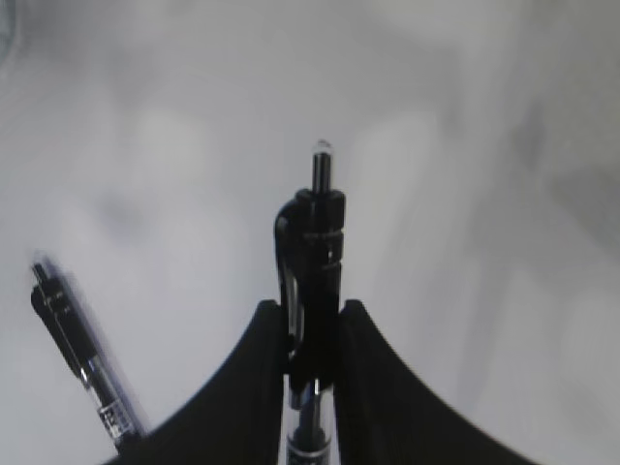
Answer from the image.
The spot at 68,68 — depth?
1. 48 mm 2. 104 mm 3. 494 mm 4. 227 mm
4
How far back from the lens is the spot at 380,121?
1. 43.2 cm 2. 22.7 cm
2
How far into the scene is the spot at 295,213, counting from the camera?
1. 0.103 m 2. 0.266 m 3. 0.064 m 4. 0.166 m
1
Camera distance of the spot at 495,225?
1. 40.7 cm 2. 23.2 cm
2
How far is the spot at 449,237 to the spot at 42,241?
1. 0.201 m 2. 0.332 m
1
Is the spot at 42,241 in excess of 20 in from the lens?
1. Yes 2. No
2
